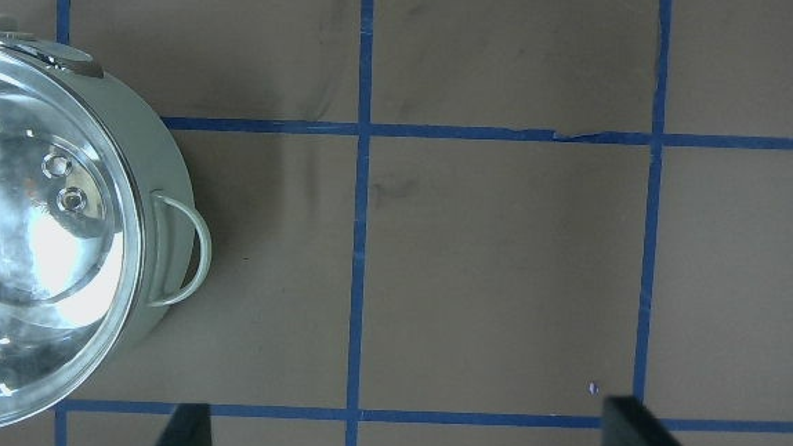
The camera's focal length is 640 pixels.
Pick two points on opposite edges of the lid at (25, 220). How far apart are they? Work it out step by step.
Actual size ≈ 22.0 cm
Opposite edges: (25, 57), (25, 416)
Size in the image = 416 - 57 = 359 px
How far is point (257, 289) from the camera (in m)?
0.526
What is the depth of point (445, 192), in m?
0.520
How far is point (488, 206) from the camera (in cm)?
52.1
